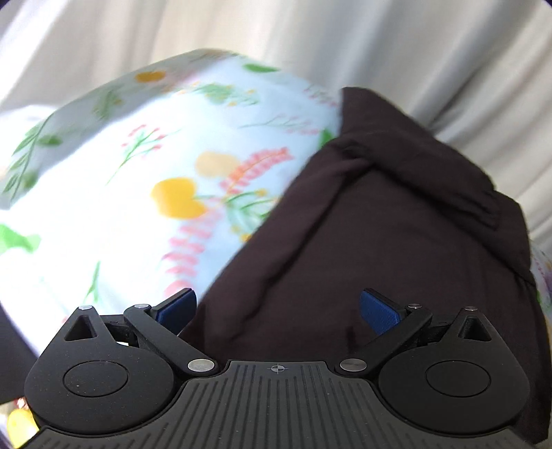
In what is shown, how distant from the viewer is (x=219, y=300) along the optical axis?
0.190 meters

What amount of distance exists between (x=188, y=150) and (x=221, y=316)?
0.193 m

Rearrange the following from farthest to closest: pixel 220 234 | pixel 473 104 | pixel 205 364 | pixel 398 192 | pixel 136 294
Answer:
pixel 473 104, pixel 398 192, pixel 220 234, pixel 136 294, pixel 205 364

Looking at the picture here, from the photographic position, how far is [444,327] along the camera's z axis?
7.3 centimetres

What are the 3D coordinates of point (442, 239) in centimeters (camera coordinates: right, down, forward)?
(23.2, 1.7, 30.6)

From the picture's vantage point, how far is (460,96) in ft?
1.399

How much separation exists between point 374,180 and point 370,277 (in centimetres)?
14.6

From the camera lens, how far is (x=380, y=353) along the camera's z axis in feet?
0.212

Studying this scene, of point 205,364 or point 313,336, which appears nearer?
point 205,364

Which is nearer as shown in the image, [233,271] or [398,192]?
[233,271]

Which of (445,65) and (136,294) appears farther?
(445,65)

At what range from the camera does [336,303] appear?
20.9 cm

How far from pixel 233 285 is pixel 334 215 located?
0.131m

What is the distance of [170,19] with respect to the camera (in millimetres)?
463

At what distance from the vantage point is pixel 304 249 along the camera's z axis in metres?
0.234

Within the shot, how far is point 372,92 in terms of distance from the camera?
0.437 meters

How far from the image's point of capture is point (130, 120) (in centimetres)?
29.4

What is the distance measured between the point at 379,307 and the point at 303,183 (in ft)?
0.645

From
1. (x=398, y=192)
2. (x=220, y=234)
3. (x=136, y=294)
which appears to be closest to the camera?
(x=136, y=294)

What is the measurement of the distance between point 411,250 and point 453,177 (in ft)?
0.563

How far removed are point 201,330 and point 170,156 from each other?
0.193 meters

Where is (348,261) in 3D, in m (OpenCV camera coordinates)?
(0.069, 0.033, 0.239)

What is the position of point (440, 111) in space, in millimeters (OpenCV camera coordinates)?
(389, -276, 474)
